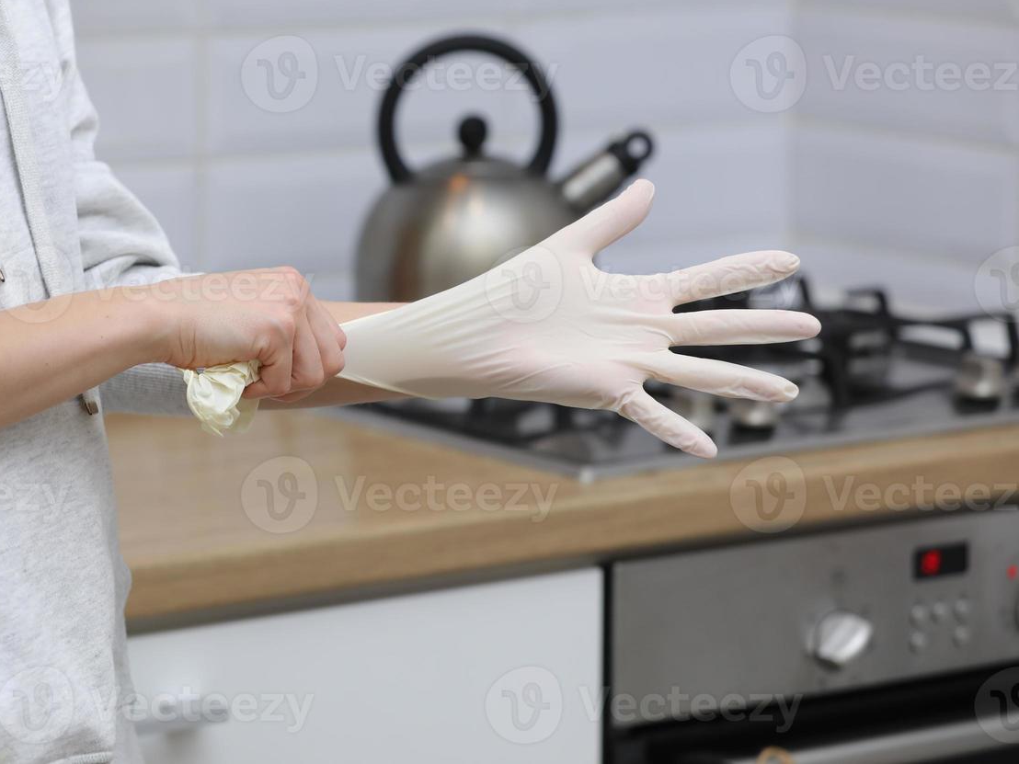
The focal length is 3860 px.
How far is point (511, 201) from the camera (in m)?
2.616
